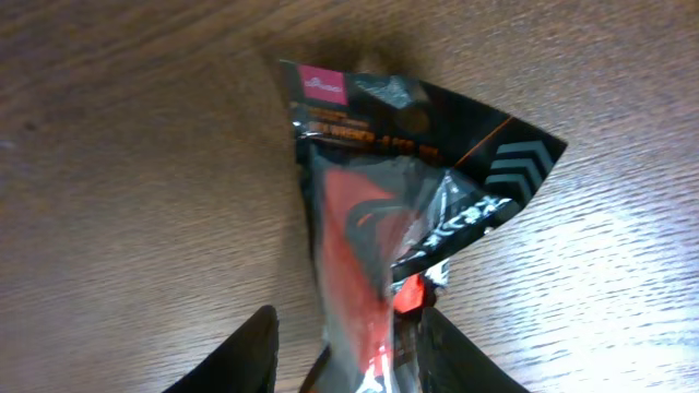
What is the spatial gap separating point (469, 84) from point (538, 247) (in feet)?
0.22

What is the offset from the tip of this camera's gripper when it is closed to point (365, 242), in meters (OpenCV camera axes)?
(0.006, -0.021, 0.012)

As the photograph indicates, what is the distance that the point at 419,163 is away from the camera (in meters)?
0.11

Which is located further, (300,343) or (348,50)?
(300,343)

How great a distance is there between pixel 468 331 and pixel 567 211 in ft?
0.20

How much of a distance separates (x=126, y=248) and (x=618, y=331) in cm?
20.6

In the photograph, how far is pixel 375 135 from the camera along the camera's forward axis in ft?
0.37

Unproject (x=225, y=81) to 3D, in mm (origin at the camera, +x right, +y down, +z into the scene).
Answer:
(-42, -40, 124)

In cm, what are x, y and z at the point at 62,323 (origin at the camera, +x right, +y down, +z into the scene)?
(-13.3, 6.0, 16.5)

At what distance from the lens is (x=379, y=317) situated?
0.10 m

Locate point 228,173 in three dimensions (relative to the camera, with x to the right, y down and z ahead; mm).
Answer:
(-45, -8, 135)

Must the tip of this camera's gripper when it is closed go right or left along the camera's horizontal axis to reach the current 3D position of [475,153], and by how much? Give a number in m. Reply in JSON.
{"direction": "right", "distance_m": 0.038}

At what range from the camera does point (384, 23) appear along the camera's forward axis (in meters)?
0.11

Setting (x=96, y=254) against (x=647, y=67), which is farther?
(x=96, y=254)

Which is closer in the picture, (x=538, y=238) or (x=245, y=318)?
(x=538, y=238)

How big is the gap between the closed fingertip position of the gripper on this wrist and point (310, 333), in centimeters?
6.7

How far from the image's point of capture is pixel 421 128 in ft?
0.35

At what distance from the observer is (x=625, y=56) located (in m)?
0.11

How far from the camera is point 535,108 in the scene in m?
0.12

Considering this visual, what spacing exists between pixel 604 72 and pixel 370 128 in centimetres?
7.8

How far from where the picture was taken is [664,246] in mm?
130

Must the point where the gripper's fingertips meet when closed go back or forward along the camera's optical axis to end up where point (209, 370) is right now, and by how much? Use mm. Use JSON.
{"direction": "back", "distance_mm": 34}

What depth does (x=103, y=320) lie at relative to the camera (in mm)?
162

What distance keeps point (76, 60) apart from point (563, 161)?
17.6 centimetres

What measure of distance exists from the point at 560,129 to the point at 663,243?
0.198 feet
